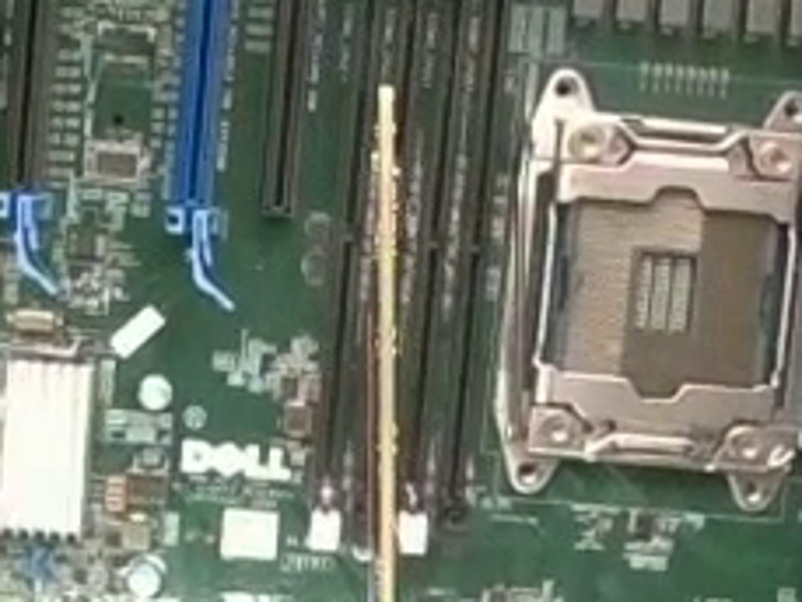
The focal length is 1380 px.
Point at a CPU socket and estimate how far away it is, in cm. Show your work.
Position in the image: (660, 313)
Edge pixels: (648, 463), (676, 121)
Apparent size = √((676 − 648)² + (463 − 121)²) = 343 px
Real size ≈ 8.3 cm
Depth = focal length × real size ÷ apparent size = 1380 × 8.3 ÷ 343 = 33.4 cm
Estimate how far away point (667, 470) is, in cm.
34.0
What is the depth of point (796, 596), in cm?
34.3
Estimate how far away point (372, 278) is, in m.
0.335
